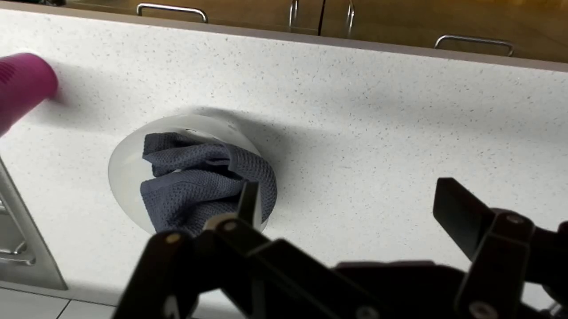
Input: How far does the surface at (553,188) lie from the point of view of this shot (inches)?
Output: Roughly 16.7 in.
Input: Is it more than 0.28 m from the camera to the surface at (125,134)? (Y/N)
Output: Y
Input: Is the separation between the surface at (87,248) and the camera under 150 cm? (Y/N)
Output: Y
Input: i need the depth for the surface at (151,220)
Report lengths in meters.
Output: I'd say 0.389 m.
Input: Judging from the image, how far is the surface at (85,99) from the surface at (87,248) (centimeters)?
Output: Around 33.9 cm, point to point.
